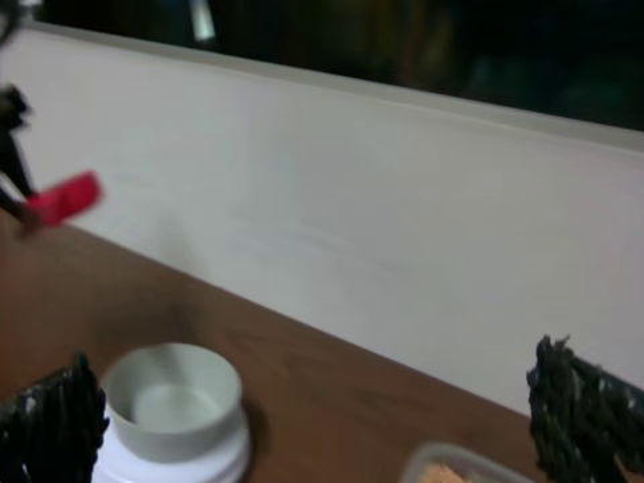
How far back from the lens is the spot at (197, 117) in cm? 68.9 cm, roughly.
Let me check the distance from the spot at (118, 384) to the spot at (197, 117). Give it in cm. Looks like 44.6 cm.
Please compare the spot at (643, 324) and the spot at (118, 384) and say which is nearer to the camera. The spot at (118, 384) sits closer.
Let me know the depth of the spot at (91, 91). Give it in cm. Around 76.3 cm.
If I'm looking through this camera, how far away is the spot at (560, 328) in cm? 55.7 cm from the camera.
